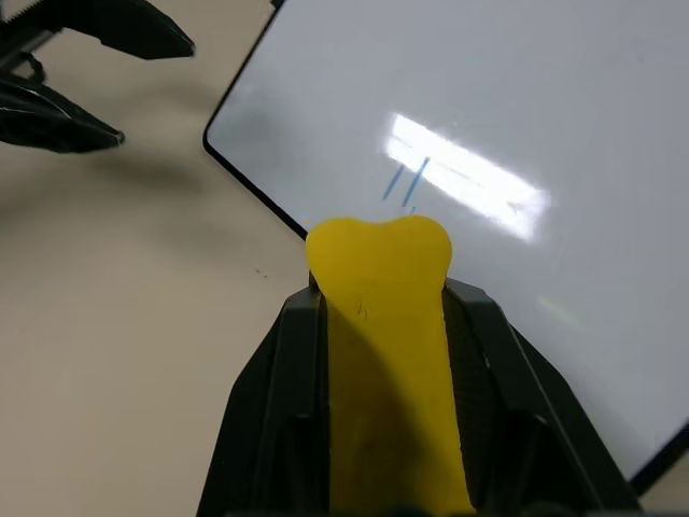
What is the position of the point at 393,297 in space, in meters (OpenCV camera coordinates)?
(0.012, 0.009, 0.092)

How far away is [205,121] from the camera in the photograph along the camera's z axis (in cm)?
26.7

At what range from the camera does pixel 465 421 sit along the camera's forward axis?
0.08m

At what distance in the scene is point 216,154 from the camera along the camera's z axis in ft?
0.85

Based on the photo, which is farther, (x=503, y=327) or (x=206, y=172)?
(x=206, y=172)

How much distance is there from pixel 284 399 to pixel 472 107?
16.8cm

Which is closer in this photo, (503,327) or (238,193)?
(503,327)

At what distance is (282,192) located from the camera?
0.23 m

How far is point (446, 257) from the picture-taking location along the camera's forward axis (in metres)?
0.10

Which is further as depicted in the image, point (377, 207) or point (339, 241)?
point (377, 207)

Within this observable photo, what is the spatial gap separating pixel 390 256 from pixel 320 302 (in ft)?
0.06

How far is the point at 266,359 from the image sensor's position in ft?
0.24

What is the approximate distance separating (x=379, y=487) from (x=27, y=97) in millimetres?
172

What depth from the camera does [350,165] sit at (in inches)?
8.44

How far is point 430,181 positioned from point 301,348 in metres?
0.14

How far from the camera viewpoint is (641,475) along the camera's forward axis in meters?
0.14

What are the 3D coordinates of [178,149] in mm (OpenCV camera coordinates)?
(-100, -68, 263)

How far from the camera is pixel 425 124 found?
0.652 feet

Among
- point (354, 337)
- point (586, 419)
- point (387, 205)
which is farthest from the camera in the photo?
point (387, 205)

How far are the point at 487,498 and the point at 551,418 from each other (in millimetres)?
19

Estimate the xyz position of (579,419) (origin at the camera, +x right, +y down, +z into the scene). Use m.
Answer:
(0.036, 0.024, 0.062)

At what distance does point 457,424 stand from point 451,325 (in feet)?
0.06

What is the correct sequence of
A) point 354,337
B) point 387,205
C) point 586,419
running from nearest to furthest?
point 586,419 < point 354,337 < point 387,205
